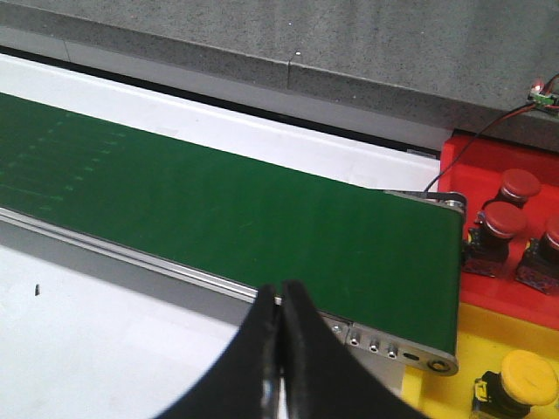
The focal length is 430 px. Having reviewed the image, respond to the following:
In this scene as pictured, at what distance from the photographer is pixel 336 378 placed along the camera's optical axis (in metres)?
0.070

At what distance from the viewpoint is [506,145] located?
536 millimetres

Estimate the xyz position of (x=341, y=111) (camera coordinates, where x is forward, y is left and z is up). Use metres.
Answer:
(0.583, -0.088, 0.119)

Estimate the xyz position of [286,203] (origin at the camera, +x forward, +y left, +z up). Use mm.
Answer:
(409, -10, -4)

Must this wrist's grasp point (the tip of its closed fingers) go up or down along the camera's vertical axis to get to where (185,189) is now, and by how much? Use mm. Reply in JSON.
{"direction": "up", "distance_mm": 41}

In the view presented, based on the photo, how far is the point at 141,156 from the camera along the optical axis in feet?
1.472

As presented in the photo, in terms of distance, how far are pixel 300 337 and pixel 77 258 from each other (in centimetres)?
41.4

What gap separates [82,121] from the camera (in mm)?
489

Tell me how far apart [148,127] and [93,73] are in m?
0.168

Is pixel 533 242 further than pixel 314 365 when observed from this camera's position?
Yes

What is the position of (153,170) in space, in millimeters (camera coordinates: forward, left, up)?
(434, 124, 29)

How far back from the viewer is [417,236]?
387 millimetres

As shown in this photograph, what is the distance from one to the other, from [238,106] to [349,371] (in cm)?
59.2

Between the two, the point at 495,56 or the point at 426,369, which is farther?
the point at 495,56

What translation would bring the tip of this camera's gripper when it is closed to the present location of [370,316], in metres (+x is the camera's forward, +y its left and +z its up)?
(0.213, -0.069, -0.057)

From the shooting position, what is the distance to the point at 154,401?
1.139ft

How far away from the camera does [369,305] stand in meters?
0.335

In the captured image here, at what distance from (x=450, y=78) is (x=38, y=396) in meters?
0.539

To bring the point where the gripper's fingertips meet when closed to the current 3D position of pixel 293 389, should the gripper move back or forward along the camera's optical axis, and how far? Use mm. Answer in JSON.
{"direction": "back", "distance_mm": 39}

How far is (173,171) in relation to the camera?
43.4 centimetres

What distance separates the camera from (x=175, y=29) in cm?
59.9

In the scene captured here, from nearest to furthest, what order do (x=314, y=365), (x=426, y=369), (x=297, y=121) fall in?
1. (x=314, y=365)
2. (x=426, y=369)
3. (x=297, y=121)

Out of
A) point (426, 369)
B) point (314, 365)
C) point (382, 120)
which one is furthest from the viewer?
point (382, 120)

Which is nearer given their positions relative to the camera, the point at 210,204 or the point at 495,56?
the point at 210,204

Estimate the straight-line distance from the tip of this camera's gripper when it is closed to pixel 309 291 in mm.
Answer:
231

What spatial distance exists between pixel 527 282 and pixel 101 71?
0.641m

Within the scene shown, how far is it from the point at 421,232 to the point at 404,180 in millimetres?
165
